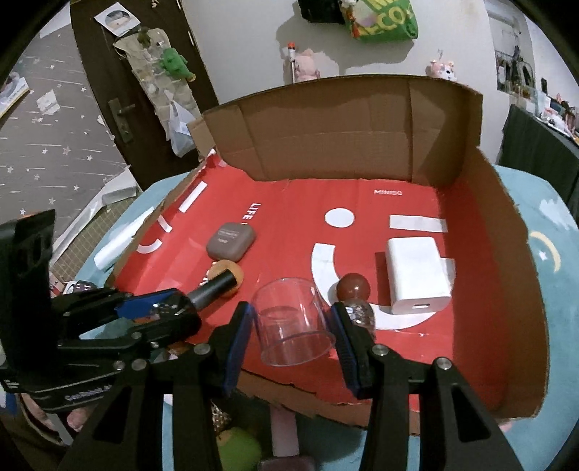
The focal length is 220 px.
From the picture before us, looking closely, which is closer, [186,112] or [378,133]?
[378,133]

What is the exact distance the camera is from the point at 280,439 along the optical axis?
4.09 inches

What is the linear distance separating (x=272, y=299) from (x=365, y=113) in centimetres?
22.6

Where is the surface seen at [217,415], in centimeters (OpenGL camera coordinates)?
(-5.3, -11.8, -12.2)

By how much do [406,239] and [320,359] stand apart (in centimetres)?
11.7

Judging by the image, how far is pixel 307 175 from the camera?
302 mm

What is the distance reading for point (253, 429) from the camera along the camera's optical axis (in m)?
0.12

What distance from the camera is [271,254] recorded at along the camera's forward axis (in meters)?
0.23

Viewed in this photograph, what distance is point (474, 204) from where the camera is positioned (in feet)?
0.55

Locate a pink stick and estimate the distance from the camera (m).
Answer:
(284, 431), 0.108 m

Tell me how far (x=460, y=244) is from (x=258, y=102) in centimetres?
28.3

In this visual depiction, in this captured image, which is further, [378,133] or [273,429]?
[378,133]

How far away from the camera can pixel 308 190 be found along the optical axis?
0.29m

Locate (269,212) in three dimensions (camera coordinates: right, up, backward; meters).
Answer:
(-0.027, 0.050, -0.280)

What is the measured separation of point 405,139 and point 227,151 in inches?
10.12

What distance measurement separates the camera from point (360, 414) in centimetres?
9.3

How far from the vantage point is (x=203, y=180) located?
0.989 feet

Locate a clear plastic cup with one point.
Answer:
[291, 321]

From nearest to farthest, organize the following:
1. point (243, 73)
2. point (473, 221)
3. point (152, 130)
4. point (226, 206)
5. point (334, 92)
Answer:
point (473, 221) < point (334, 92) < point (226, 206) < point (152, 130) < point (243, 73)
